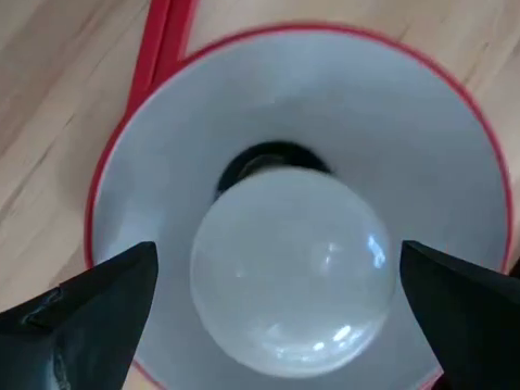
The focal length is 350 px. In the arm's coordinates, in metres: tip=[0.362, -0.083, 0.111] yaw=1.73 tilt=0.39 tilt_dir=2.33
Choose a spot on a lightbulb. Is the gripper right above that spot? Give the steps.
Lightbulb: at (291, 266)
Where the gripper would land: (279, 254)
Offset right in the picture ≈ 0.001 m
Offset up in the picture ≈ -0.002 m
Picture right, in the arm's axes = (cos(yaw), sin(yaw)) = (cos(1.73), sin(1.73)) = (-0.159, 0.987)
Picture up, in the arm's axes = (-sin(yaw), cos(yaw)) = (-0.987, -0.159)
Move = offset right × picture right + offset up × picture up = 0.001 × (-0.159, 0.987) + (-0.002) × (-0.987, -0.159) = (0.002, 0.001) m
Goal = tip + move = (0.362, -0.083) + (0.002, 0.001) = (0.364, -0.082) m
Distance to move = √(0.002² + 0.001²) = 0.002 m
Lined up (within 0.02 m)? 0.002 < 0.02, so yes
